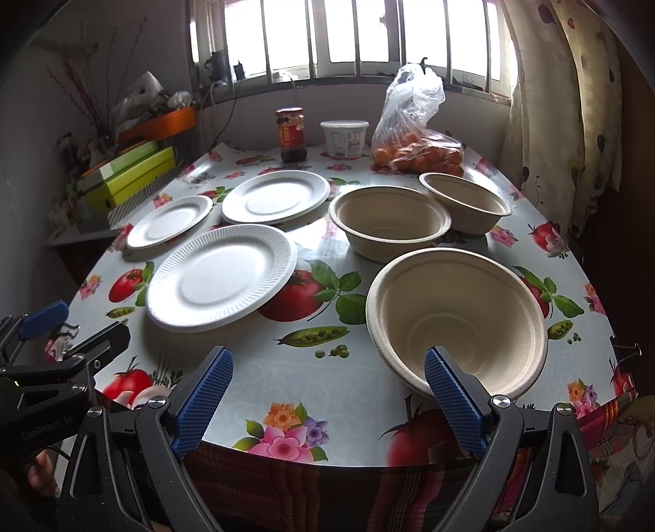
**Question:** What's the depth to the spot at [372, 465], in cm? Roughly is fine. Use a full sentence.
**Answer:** The range from the camera to the spot at [372, 465] is 12cm.

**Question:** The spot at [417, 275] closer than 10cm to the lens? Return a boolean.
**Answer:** False

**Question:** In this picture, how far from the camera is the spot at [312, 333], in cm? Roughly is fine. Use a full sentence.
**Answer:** The camera is separated from the spot at [312, 333] by 20cm.

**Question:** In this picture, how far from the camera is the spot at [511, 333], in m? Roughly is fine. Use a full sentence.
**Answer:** The range from the camera to the spot at [511, 333] is 0.15m.

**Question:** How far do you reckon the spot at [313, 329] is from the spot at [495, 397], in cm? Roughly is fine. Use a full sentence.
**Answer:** The spot at [313, 329] and the spot at [495, 397] sit about 16cm from each other.

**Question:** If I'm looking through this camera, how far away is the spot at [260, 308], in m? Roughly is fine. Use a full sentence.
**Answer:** The spot at [260, 308] is at a depth of 0.23m.

